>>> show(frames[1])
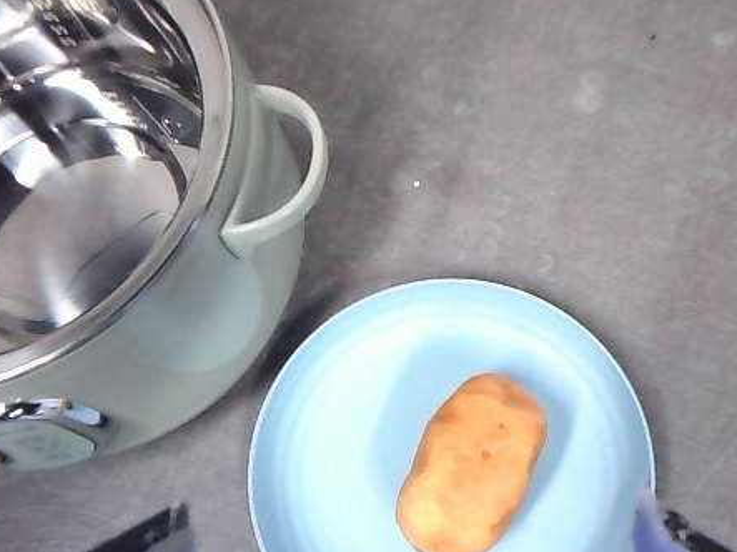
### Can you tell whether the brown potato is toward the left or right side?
Right.

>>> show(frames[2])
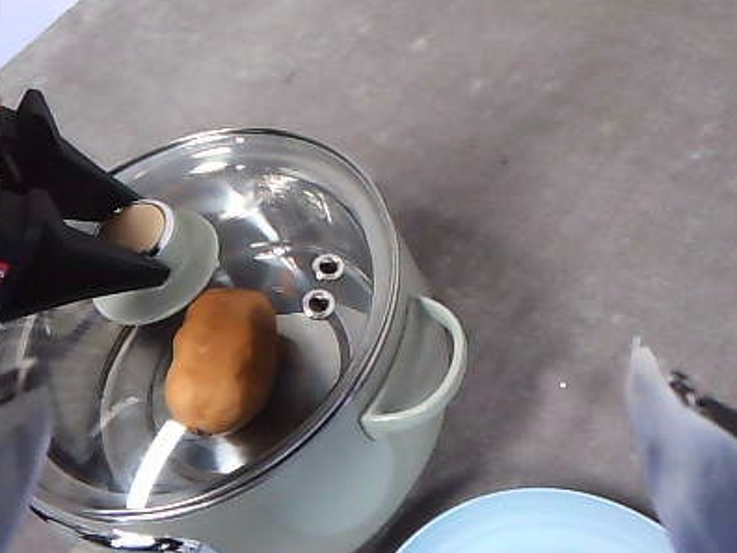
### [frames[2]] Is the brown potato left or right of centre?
Left.

